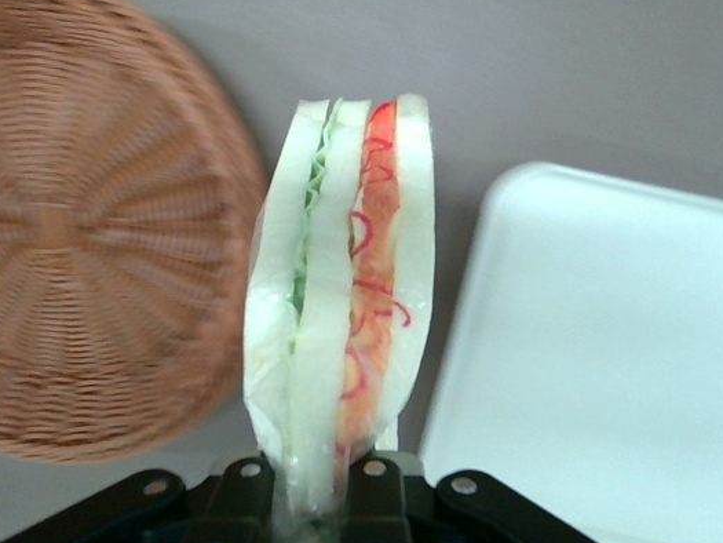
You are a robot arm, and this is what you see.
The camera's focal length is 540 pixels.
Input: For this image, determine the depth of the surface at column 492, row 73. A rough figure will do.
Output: approximately 0.31 meters
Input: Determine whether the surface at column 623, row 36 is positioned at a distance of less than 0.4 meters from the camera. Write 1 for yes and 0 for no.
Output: 1
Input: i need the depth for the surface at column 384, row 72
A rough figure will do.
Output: approximately 0.32 meters
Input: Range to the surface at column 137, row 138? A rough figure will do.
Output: approximately 0.32 meters
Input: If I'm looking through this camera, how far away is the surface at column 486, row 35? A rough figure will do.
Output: approximately 0.31 meters
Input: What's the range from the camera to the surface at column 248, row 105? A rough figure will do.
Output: approximately 0.32 meters
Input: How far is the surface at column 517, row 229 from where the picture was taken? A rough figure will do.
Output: approximately 0.33 meters
